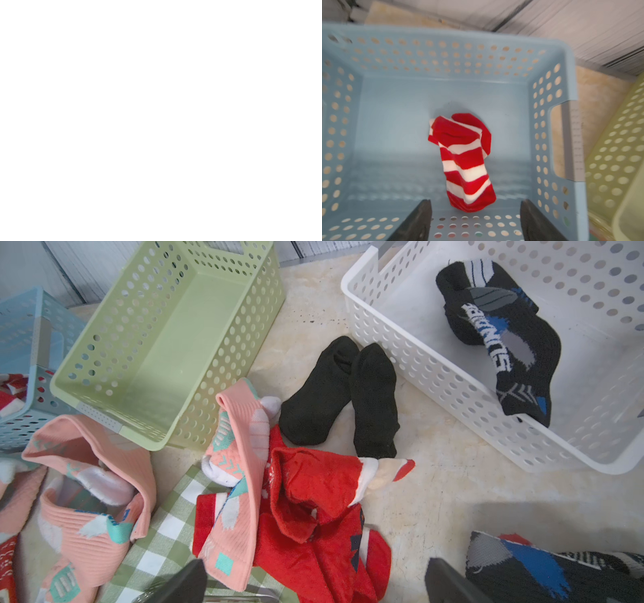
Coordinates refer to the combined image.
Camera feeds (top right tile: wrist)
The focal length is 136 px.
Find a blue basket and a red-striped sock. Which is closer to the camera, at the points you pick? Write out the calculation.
Blue basket: at (440, 59), depth ≈ 17.9 cm
Red-striped sock: at (462, 158), depth ≈ 15.5 cm
Depths: 15.5 < 17.9
Answer: red-striped sock
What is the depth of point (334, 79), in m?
0.167
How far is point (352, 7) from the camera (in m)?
0.247
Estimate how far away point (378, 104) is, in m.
0.206
